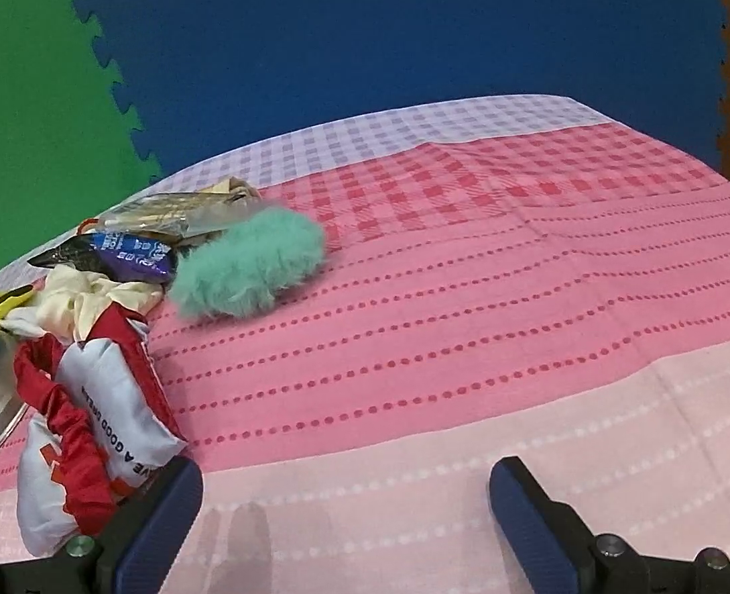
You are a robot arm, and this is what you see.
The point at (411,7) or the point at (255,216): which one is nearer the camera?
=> point at (255,216)
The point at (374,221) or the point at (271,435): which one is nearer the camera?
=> point at (271,435)
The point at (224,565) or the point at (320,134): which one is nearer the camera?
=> point at (224,565)
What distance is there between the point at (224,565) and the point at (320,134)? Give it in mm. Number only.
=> 441
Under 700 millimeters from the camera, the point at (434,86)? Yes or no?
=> Yes.
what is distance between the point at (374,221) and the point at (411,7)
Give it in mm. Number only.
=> 335
